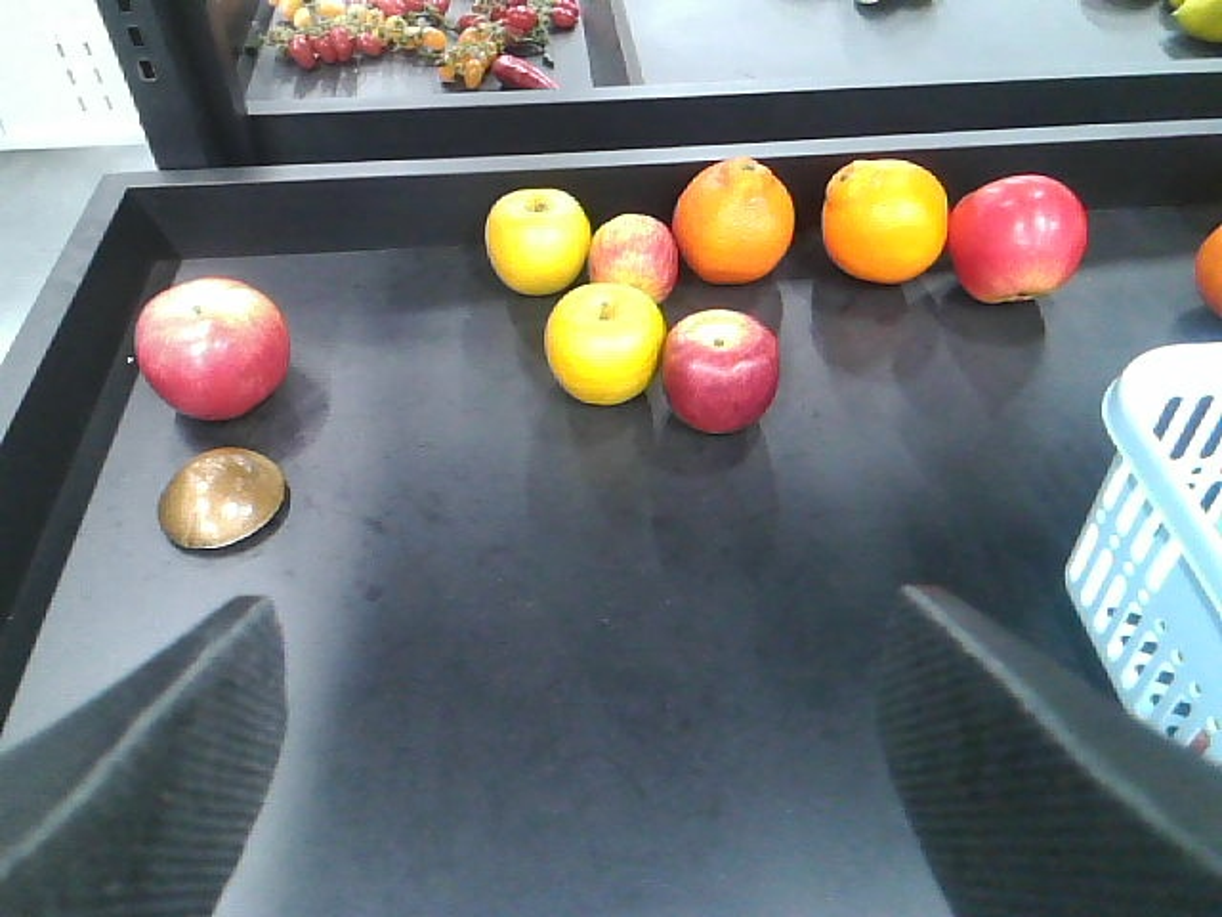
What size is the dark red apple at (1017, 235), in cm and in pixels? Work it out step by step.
Physical span ≈ 8.8 cm
Edges: (1003, 178), (1033, 296)
Span in pixels = sqrt((1033 - 1003)^2 + (296 - 178)^2) = 122 px
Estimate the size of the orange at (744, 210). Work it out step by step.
Physical span ≈ 9.0 cm
Edges: (689, 266), (777, 178)
Span in pixels = sqrt((777 - 689)^2 + (266 - 178)^2) = 124 px
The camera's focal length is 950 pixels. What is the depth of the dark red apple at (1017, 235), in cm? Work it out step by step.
Depth = focal length * physical span / span in pixels = 950 * 8.8 / 122 = 68.5 cm
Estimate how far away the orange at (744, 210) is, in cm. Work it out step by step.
Depth = focal length * physical span / span in pixels = 950 * 9.0 / 124 = 69.0 cm
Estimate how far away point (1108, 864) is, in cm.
7.4
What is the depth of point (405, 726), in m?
0.481
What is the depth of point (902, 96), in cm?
83.7
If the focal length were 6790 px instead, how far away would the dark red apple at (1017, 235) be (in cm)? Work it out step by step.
Depth = focal length * physical span / span in pixels = 6790 * 8.8 / 122 = 489.8 cm
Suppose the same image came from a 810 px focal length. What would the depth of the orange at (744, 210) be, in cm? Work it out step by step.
Depth = focal length * physical span / span in pixels = 810 * 9.0 / 124 = 58.8 cm
